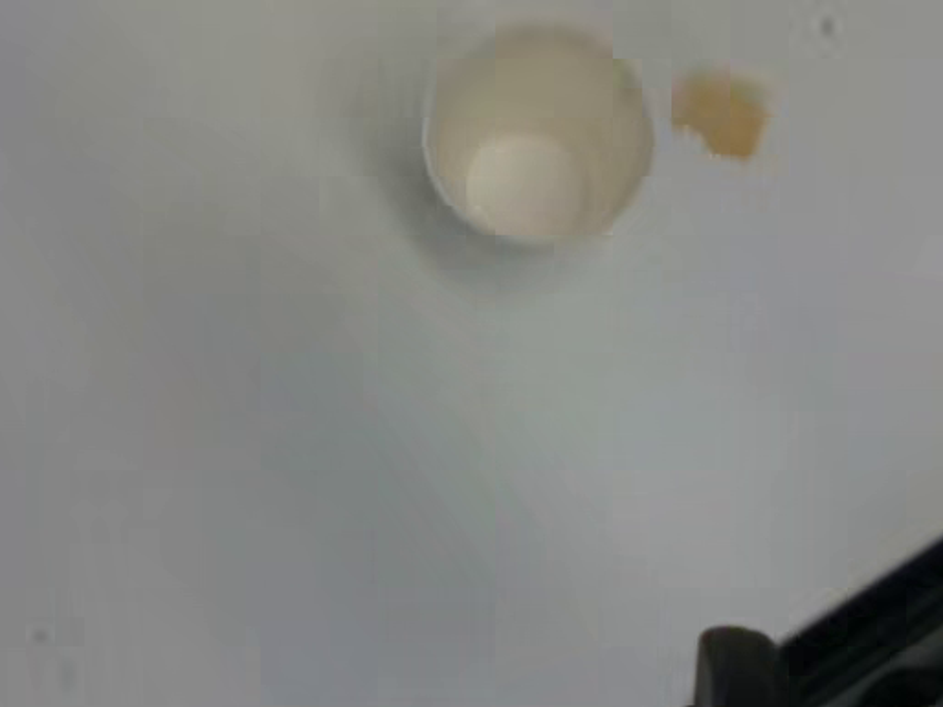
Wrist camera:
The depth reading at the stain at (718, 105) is 56 cm.
